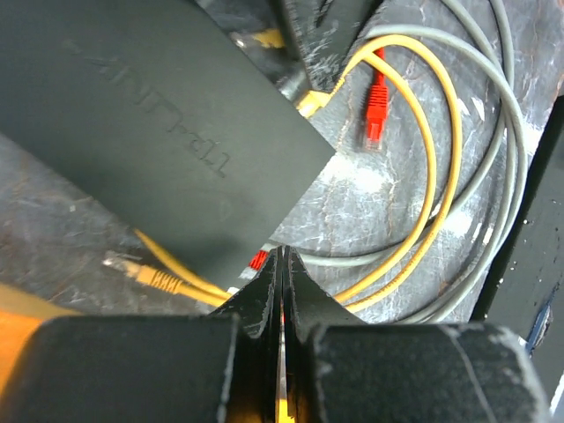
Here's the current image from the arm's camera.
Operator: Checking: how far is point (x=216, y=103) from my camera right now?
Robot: The distance between the lens and point (x=216, y=103) is 0.169 meters.
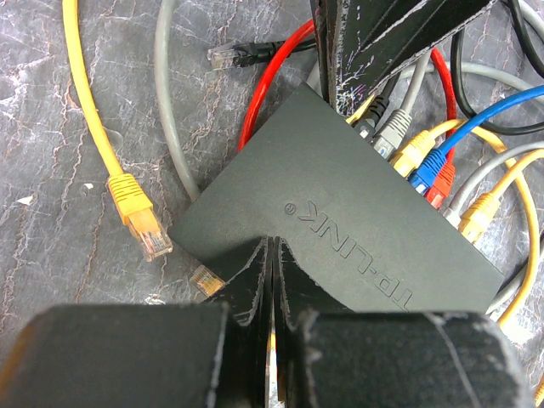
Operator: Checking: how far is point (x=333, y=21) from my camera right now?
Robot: The distance between the lens and point (x=333, y=21) is 0.123 meters.
